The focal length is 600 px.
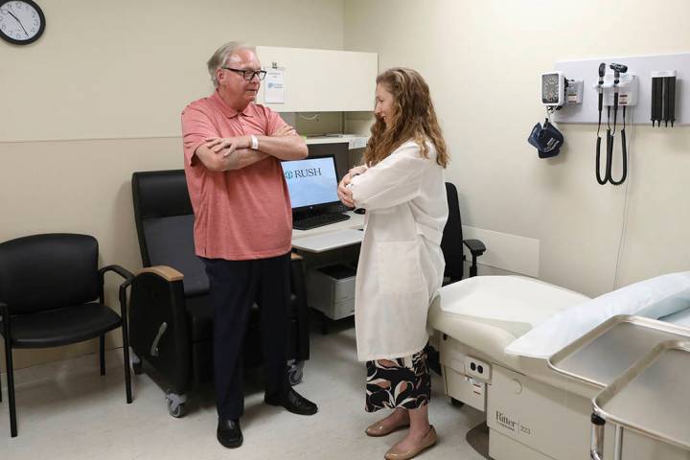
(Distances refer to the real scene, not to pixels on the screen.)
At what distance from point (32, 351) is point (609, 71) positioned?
3.08 meters

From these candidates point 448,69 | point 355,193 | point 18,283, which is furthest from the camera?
point 448,69

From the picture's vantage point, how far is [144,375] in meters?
3.09

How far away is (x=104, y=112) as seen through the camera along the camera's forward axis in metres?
3.12

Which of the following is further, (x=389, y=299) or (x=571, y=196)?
(x=571, y=196)

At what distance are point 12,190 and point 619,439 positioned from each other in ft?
9.30

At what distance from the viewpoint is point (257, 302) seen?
2.57 metres

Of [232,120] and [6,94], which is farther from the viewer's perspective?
[6,94]

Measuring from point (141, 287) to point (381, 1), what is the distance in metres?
2.21

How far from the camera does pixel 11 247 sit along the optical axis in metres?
2.81

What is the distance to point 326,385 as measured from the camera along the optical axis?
296cm

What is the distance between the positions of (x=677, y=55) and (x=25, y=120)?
2909mm

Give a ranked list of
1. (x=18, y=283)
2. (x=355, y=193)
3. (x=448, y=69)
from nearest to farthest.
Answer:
(x=355, y=193) → (x=18, y=283) → (x=448, y=69)

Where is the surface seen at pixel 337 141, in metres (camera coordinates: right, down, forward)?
(-0.04, -0.54, 3.68)

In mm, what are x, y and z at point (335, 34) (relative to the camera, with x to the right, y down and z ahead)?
(-60, -1289, 3949)

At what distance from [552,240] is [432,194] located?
0.97m

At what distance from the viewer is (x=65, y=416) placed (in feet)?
8.80

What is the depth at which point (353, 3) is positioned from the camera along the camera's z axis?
387 cm

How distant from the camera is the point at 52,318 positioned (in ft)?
8.96

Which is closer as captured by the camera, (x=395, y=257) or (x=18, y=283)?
(x=395, y=257)

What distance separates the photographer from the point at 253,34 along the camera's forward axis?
356 centimetres

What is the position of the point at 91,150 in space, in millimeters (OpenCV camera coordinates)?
(-1314, -410, 3111)

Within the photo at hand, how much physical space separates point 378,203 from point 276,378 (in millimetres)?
1007
